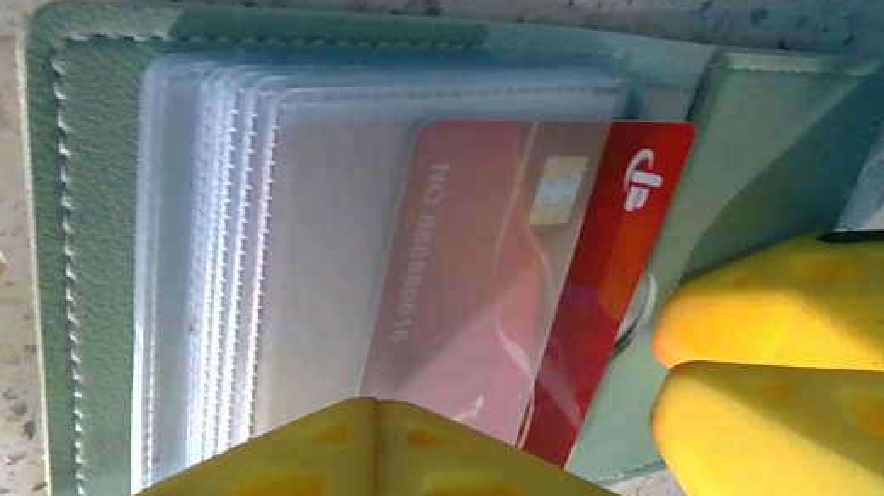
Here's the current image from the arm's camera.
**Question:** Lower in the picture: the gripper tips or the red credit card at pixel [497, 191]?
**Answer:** The gripper tips

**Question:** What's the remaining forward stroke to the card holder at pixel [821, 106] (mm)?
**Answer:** About 53 mm

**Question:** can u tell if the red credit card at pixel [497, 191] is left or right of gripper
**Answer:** Right

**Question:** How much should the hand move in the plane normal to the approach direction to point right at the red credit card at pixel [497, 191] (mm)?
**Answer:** Right by 16 mm; up by 33 mm

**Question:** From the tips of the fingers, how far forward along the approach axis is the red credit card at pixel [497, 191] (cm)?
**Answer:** About 1.3 cm

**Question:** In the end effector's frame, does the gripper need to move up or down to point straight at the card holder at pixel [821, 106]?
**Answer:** Up

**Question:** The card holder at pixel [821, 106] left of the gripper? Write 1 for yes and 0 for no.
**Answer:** 0

